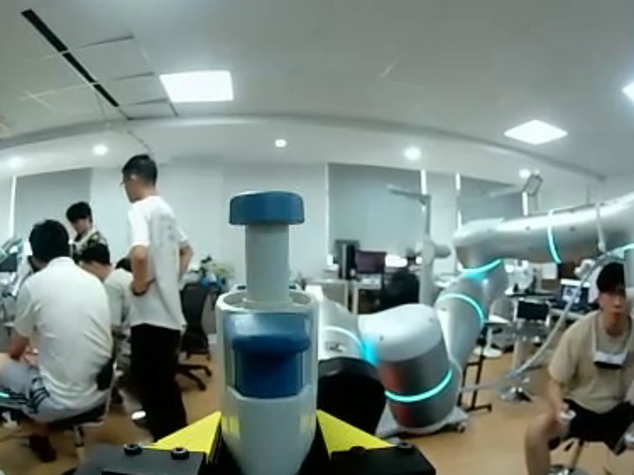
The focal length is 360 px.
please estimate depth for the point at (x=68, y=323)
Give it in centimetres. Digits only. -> 116.1
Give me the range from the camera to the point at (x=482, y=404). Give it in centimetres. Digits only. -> 250.6
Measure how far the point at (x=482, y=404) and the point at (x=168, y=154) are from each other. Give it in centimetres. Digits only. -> 479.4
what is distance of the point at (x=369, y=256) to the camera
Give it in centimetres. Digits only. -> 551.4
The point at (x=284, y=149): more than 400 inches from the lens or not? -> No.
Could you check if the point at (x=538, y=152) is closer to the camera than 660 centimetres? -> Yes.
